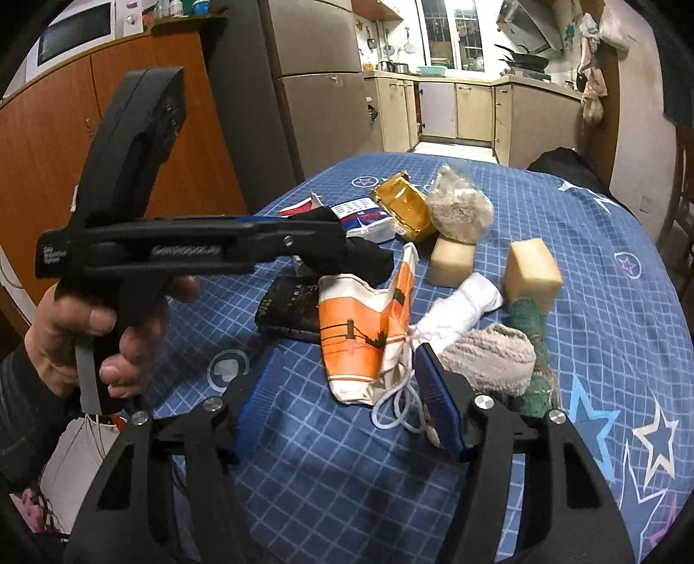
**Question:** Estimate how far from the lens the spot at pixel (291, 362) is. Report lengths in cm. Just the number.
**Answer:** 17.3

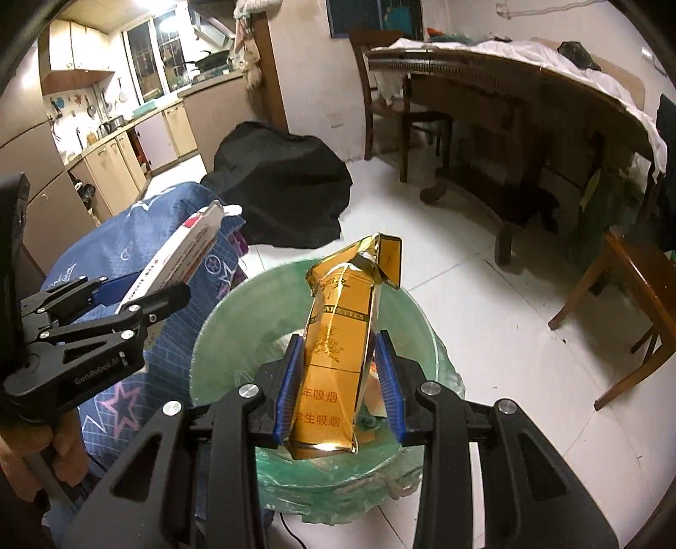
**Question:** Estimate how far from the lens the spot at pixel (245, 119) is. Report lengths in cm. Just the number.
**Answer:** 138.2

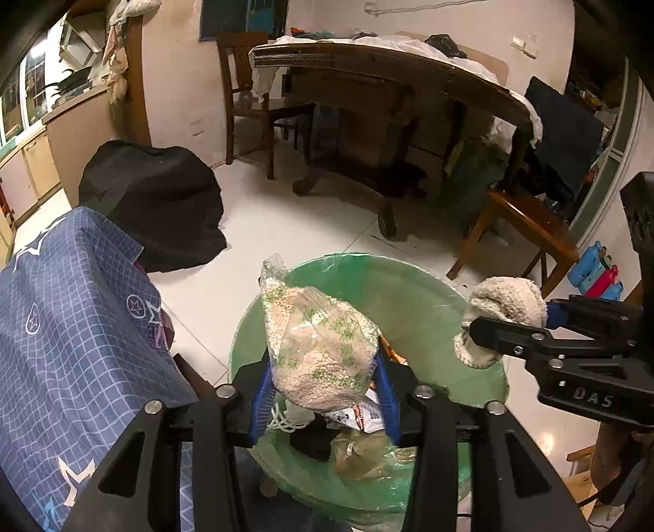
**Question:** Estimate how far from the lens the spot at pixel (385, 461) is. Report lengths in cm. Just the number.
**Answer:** 20.4

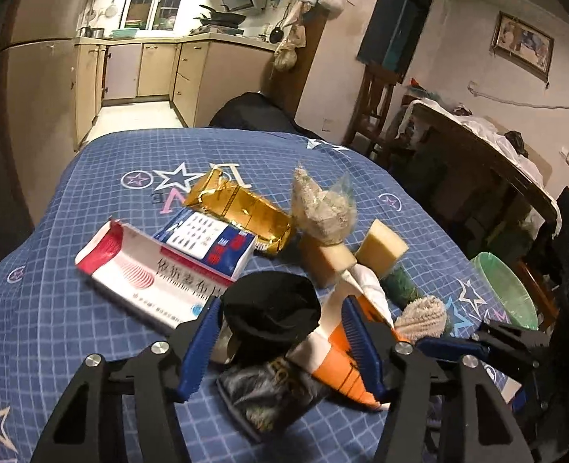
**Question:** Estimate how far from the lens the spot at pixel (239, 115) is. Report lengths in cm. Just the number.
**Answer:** 122.7

